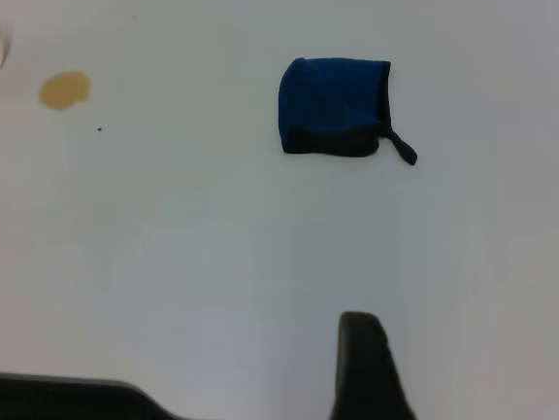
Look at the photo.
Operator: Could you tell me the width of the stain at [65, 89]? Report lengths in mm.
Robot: 56 millimeters.
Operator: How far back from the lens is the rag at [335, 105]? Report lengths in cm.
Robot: 60.9 centimeters.
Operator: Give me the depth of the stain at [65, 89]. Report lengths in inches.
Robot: 24.6 inches.
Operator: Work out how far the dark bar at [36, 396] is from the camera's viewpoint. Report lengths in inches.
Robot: 18.2 inches.
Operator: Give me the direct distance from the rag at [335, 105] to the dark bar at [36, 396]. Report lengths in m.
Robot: 0.384 meters.
